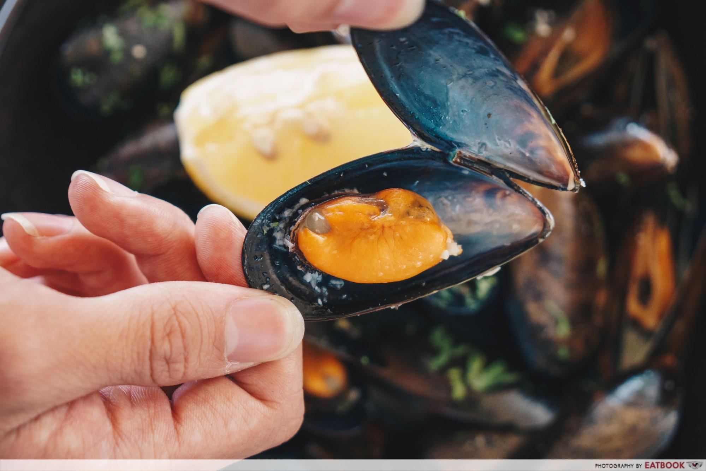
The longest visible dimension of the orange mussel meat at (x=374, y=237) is 1.2 inches.
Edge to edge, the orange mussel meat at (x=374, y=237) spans 0.7 inches.
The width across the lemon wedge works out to 1.5 inches.
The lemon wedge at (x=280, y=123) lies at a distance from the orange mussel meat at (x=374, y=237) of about 2.8 inches.
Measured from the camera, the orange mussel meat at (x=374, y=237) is 4.5 inches away.
